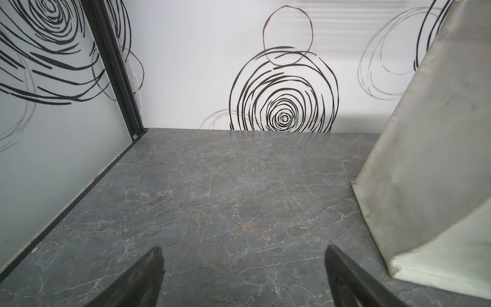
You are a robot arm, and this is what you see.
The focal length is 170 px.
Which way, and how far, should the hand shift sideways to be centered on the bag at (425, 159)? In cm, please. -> 19.0cm right.
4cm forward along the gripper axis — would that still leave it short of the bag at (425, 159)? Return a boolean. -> True
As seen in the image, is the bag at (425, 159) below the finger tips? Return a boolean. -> False.
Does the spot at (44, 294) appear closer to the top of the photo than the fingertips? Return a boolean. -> False.
